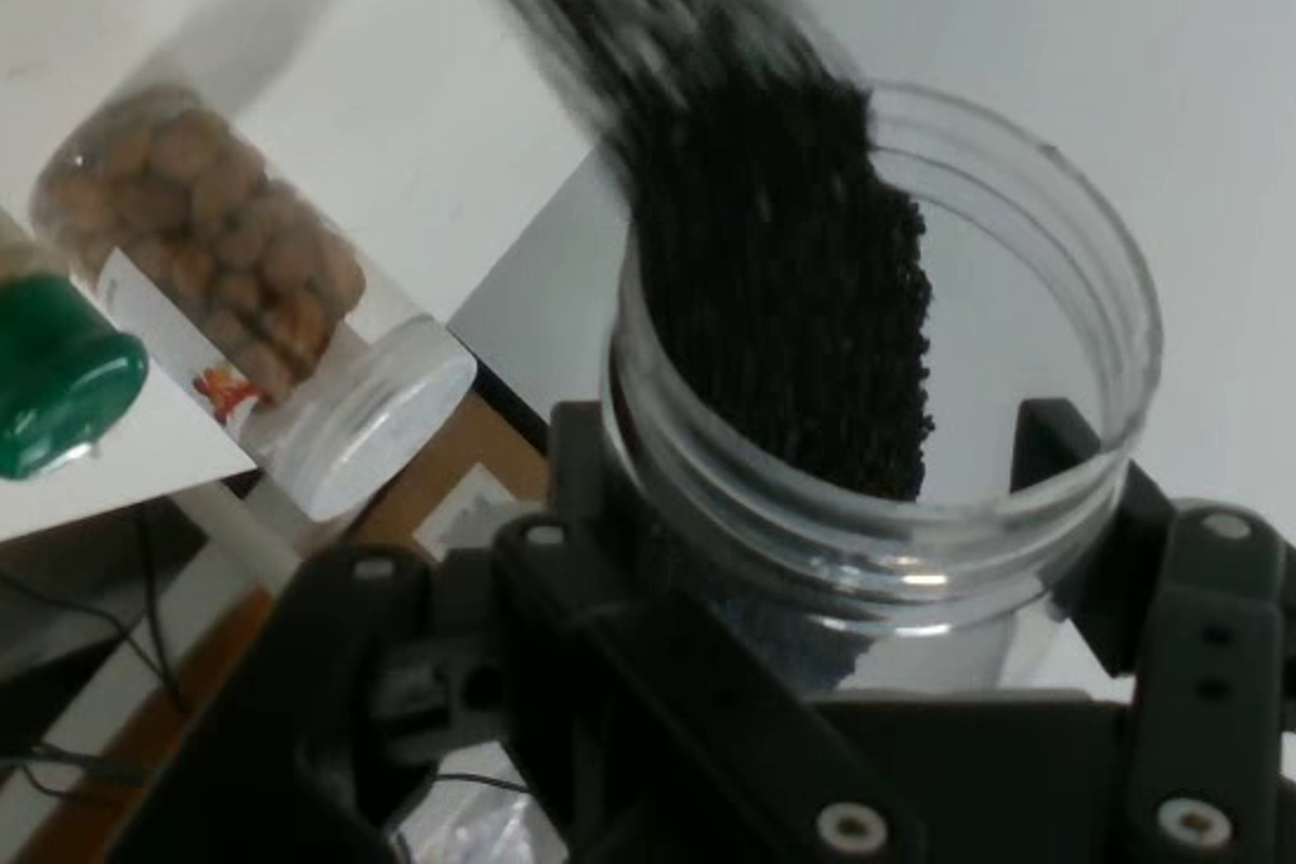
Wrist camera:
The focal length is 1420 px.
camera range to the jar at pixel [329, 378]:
385mm
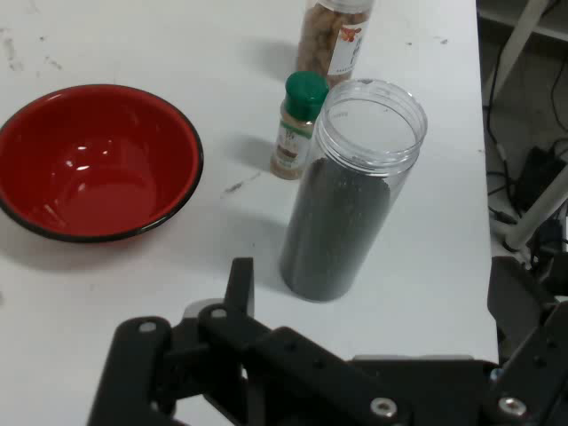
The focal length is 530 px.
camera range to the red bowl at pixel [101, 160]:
474mm
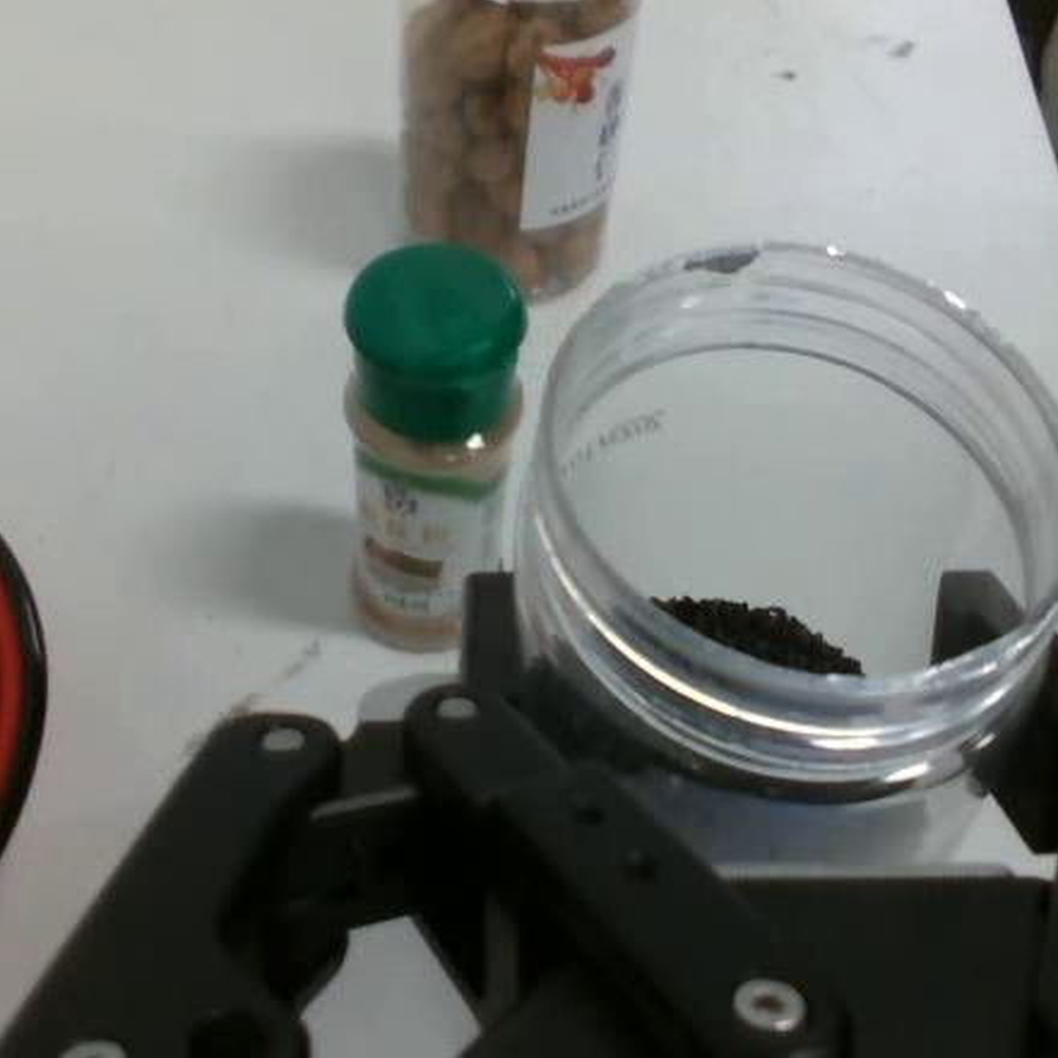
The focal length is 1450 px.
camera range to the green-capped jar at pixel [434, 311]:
282mm
